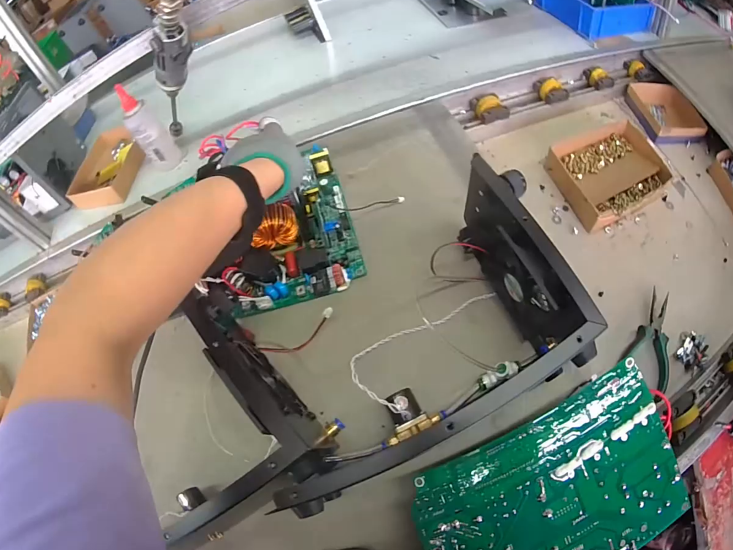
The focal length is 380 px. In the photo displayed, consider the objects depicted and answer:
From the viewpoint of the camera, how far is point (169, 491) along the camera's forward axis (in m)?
0.342

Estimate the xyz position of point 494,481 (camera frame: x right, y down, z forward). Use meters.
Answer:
(0.111, 0.171, 0.266)

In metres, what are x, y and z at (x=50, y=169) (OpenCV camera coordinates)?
(-0.587, -0.189, 0.500)

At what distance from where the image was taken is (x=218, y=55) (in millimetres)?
712

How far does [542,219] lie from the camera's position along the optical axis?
0.524 metres

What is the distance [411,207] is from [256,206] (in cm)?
21.8

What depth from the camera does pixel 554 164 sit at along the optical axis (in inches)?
20.39

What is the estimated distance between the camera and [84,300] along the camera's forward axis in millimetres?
157

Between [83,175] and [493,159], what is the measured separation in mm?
752

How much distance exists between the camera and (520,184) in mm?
318

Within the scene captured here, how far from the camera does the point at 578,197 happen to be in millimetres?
478

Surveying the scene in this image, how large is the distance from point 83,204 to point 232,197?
1.632 ft

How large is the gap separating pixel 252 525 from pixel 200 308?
0.767 ft

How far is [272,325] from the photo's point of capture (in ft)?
1.355

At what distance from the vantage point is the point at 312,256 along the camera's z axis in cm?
42.8

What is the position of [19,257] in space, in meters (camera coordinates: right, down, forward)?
(-0.707, -0.017, 0.528)
